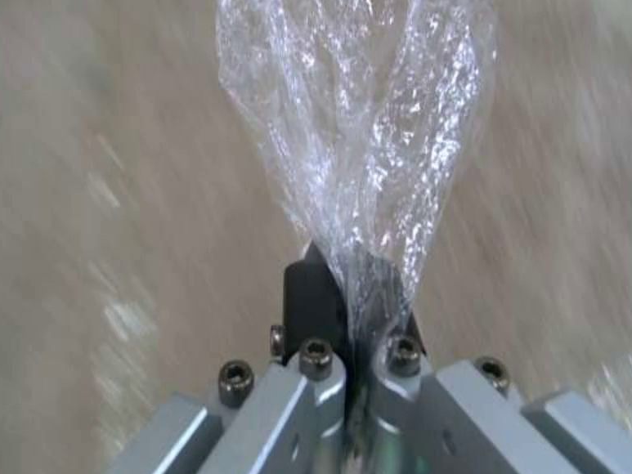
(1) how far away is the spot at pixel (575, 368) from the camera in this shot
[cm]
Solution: 30.9cm
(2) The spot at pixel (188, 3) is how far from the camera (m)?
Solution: 0.513m
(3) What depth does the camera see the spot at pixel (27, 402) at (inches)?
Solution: 12.6in
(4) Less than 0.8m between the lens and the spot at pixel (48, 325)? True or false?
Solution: true
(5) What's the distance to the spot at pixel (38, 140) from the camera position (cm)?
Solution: 43.6cm
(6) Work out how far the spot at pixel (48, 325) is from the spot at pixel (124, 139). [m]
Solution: 0.165m
